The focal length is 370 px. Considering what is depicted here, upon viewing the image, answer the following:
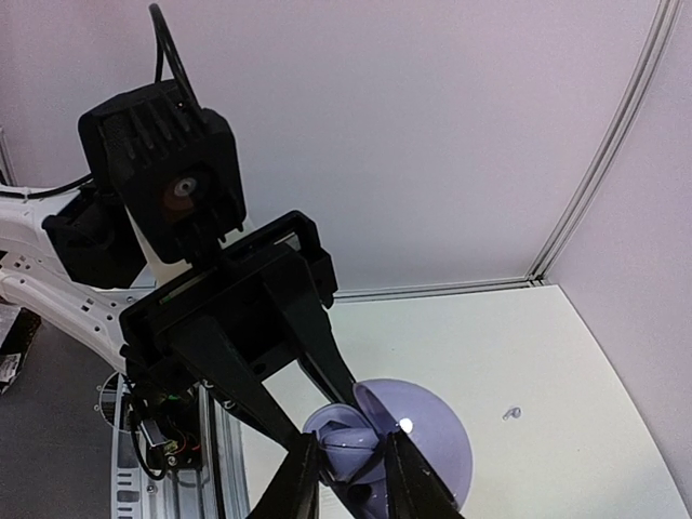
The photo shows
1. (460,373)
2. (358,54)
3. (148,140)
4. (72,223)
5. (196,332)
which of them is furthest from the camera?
(460,373)

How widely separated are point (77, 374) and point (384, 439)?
1.703 feet

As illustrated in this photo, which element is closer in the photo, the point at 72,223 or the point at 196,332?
the point at 196,332

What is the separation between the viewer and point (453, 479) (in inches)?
3.43

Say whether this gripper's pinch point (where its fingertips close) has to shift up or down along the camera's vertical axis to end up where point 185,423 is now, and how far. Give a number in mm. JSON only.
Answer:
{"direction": "down", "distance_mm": 151}

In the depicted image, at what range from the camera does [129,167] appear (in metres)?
0.080

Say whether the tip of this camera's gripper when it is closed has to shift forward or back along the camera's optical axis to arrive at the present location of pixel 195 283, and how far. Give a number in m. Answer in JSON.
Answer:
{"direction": "forward", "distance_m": 0.056}

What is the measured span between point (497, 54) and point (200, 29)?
0.386m

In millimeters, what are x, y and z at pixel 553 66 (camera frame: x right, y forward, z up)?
(316, 454, 295)

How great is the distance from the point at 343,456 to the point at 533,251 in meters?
0.801

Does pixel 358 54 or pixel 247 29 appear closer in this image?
pixel 247 29

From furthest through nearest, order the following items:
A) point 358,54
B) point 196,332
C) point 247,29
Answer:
point 358,54
point 247,29
point 196,332

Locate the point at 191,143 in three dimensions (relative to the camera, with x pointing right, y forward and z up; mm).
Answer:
(-40, 87, 30)

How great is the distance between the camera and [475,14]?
385mm

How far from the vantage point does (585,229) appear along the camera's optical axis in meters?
0.676

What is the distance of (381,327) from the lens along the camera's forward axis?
590mm

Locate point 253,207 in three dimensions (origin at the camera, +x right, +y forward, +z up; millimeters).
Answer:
(-136, 521, 74)

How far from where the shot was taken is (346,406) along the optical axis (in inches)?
4.08

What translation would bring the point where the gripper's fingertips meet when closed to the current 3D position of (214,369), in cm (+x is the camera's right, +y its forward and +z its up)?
(-4.9, 3.0, 1.3)

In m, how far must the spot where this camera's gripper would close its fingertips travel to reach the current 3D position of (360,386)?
0.018

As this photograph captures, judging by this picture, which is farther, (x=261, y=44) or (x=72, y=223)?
(x=261, y=44)

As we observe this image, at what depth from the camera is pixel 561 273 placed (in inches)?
29.48

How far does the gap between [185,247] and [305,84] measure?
364 mm

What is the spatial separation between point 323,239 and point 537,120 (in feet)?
1.338

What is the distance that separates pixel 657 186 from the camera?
494mm

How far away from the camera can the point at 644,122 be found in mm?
501

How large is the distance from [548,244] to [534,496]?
0.548 metres
